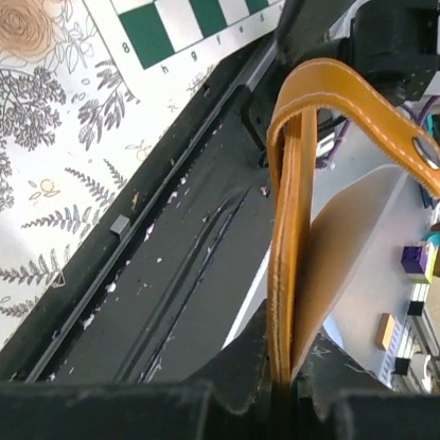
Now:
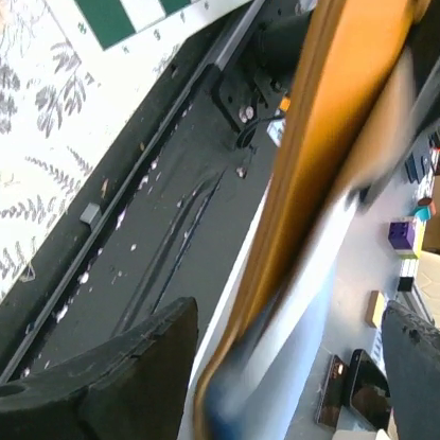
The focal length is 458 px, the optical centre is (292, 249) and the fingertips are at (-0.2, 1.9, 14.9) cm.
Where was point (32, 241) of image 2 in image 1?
[66, 249]
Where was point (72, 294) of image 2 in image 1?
[99, 302]
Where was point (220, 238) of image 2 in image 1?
[241, 254]
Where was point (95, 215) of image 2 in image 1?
[125, 227]
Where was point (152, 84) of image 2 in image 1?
[186, 102]
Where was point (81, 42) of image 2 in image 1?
[124, 61]
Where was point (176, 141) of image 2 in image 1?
[205, 158]
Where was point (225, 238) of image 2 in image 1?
[245, 254]
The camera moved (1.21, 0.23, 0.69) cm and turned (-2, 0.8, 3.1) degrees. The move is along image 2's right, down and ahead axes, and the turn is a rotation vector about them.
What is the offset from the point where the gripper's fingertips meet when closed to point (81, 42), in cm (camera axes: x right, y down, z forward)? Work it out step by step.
In image 1: (124, 61)
Lens distortion: small
Corrected for the turn = (124, 61) rotated by (2, -0.8, -3.1) degrees = (104, 51)
Parallax in x = 104 − 81 = 23 px
Pixels from centre = 104 − 292 = -188 px
Depth = (focal length × move right − pixels from centre × move ahead) / parallax = (458 × 1.21 − (-188) × 0.69) / 23 = (554.18 − (-129.72)) / 23 = 683.9 / 23 = 29.7 cm
Right of the camera ≈ -13.9 cm
Down from the camera ≈ -13.6 cm
From the fingertips = (right, down, depth) − fingertips = (-13.9, -13.6, 29.7) − (-0.2, 1.9, 14.9) = (-13.7, -15.5, 14.8) cm
Between the fingers? no
